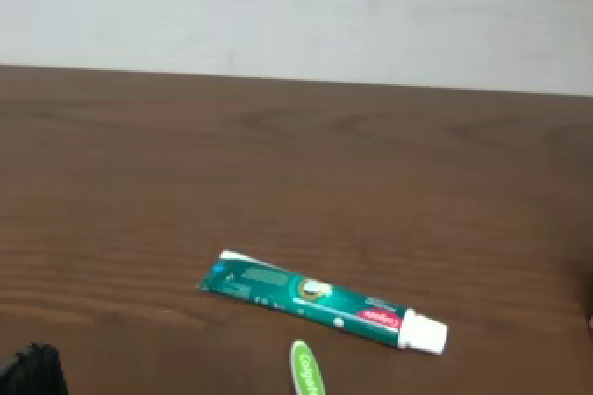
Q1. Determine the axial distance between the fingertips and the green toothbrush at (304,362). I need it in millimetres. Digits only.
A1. 139

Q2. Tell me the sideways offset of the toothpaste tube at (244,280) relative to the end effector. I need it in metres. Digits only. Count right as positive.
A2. -0.045

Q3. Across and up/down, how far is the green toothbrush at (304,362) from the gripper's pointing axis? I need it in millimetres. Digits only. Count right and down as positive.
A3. [-8, 137]

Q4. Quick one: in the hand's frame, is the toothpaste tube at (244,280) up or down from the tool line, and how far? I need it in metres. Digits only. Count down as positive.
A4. 0.133

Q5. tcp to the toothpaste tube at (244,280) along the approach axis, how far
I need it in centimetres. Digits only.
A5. 20.1

